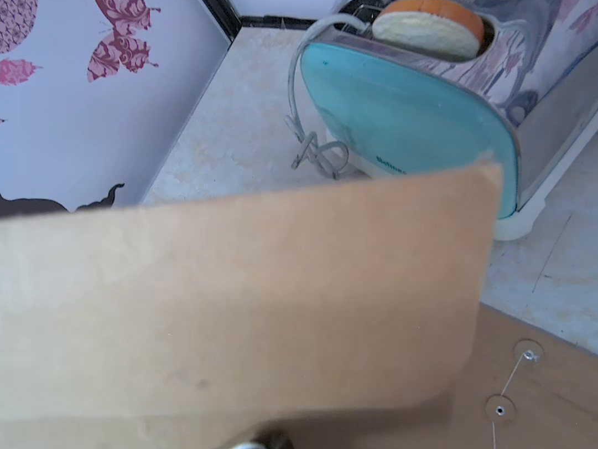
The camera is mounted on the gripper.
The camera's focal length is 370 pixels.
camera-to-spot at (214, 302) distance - 7 cm
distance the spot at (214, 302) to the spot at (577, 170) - 47 cm
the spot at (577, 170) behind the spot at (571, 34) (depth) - 12 cm
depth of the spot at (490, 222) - 7 cm
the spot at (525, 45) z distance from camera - 29 cm
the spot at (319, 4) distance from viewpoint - 69 cm
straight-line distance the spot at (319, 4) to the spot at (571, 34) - 48 cm
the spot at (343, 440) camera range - 8 cm
